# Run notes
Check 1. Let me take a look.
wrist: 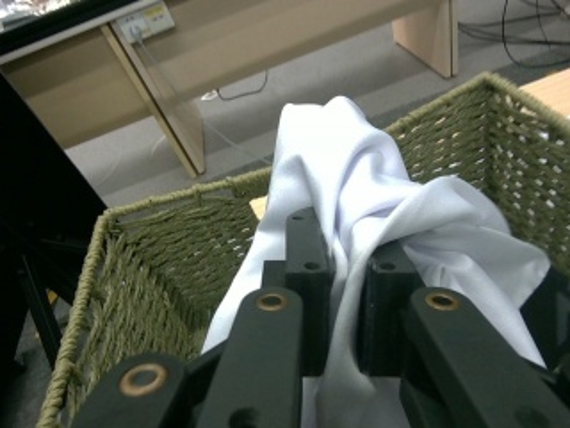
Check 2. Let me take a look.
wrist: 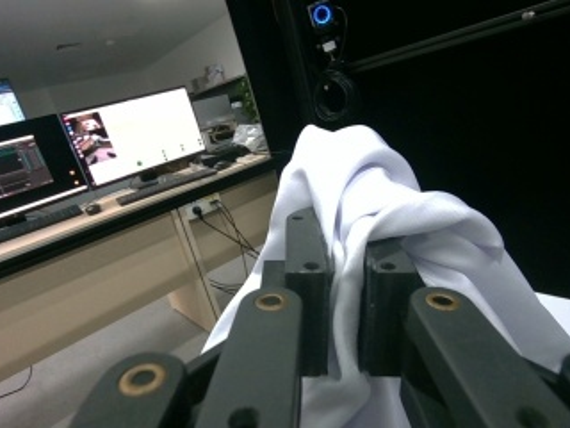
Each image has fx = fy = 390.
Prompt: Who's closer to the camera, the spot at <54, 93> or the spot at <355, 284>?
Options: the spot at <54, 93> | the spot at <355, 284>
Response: the spot at <355, 284>

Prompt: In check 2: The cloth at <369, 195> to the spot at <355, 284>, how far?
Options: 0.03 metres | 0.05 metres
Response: 0.03 metres

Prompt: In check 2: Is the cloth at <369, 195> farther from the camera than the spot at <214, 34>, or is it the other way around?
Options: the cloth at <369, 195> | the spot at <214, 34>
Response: the spot at <214, 34>

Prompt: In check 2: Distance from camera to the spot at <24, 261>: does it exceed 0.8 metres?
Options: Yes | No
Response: Yes

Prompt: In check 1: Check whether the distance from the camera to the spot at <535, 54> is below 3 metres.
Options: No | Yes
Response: Yes

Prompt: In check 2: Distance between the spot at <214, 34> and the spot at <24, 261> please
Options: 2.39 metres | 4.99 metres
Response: 4.99 metres

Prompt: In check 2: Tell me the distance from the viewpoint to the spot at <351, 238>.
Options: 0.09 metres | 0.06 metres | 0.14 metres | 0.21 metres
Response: 0.09 metres

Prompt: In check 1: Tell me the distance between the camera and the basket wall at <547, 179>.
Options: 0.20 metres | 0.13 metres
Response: 0.20 metres

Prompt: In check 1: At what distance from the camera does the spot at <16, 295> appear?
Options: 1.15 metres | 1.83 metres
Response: 1.15 metres

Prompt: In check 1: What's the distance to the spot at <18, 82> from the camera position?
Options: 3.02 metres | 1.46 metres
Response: 1.46 metres

